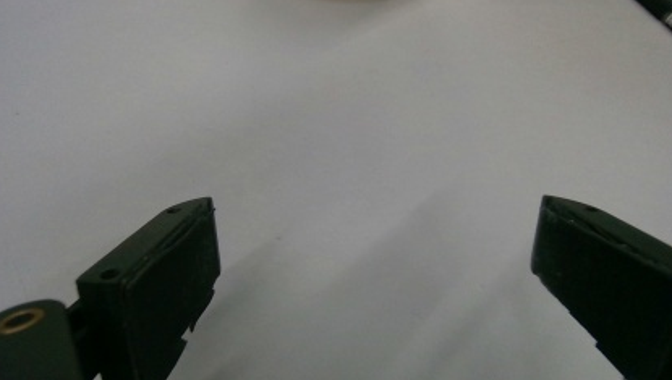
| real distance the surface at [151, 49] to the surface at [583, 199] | 0.207 metres |
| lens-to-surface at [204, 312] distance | 0.110 metres |
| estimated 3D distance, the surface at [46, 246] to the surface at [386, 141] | 0.130 metres |
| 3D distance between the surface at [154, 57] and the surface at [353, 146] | 0.105 metres |
